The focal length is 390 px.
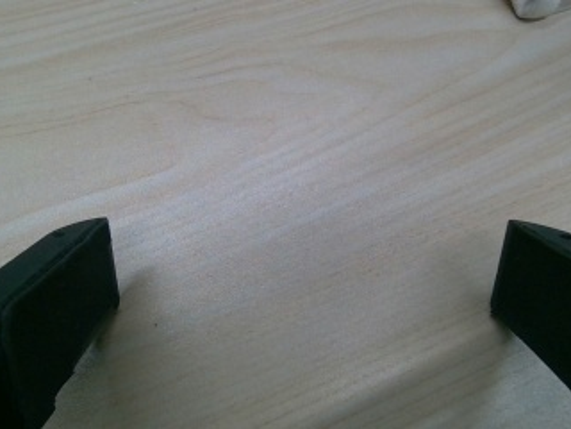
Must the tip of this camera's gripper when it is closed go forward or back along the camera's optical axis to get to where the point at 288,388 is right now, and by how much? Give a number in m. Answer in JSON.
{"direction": "back", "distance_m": 0.020}

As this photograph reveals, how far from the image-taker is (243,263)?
0.106m

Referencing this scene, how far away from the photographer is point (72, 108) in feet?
0.411

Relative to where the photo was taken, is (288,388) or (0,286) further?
(288,388)

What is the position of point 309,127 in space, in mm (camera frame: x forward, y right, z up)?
(125, 8, 28)

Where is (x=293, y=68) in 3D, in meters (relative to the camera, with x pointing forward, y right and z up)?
(0.136, 0.003, 0.051)

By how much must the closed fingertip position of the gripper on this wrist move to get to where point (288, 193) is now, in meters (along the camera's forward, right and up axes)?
(0.001, -0.004, 0.014)

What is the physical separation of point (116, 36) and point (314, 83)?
0.247 feet

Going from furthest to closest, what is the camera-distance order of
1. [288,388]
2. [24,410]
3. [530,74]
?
[530,74] > [288,388] > [24,410]

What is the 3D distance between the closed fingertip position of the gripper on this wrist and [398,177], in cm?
3.5

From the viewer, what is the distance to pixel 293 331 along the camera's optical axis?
9.9cm

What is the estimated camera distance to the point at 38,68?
132mm

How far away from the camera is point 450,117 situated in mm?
129

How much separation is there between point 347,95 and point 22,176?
10.6 cm

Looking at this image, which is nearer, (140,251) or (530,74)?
(140,251)

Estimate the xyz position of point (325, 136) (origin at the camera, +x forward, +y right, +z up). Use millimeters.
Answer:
(124, 13, 25)

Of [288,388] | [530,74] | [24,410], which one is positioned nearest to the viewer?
[24,410]

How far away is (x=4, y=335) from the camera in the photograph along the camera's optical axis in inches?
2.12

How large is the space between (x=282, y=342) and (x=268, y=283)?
16 millimetres

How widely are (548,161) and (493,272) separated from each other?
4.3 cm

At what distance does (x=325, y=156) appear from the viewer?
121mm

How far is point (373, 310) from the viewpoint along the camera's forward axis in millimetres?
102

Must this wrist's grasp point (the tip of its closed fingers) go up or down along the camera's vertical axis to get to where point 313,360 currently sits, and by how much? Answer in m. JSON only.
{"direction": "down", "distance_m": 0.029}

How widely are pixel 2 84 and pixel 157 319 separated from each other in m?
0.101

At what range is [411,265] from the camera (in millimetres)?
108

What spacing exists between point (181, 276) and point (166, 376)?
0.082 feet

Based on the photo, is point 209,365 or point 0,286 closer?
point 0,286
